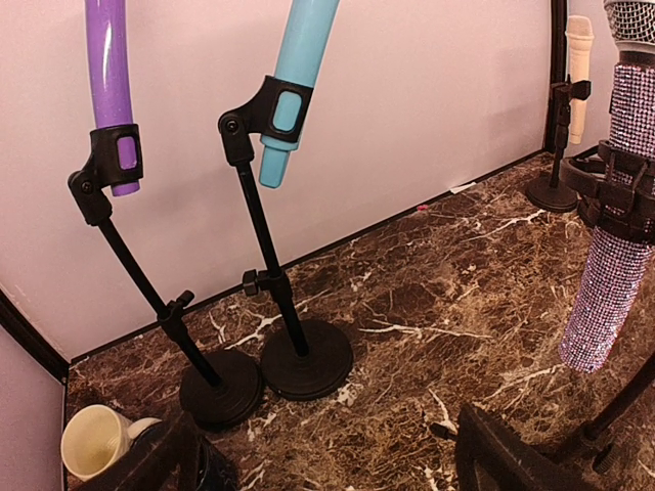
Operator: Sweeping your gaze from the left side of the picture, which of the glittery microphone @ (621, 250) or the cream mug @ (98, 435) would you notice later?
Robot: the glittery microphone
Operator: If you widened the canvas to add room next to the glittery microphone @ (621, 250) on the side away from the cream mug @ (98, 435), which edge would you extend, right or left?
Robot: right
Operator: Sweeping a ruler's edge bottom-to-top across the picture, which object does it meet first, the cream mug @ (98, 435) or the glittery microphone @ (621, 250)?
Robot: the cream mug
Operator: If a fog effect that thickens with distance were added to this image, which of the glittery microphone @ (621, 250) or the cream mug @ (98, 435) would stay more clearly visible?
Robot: the glittery microphone
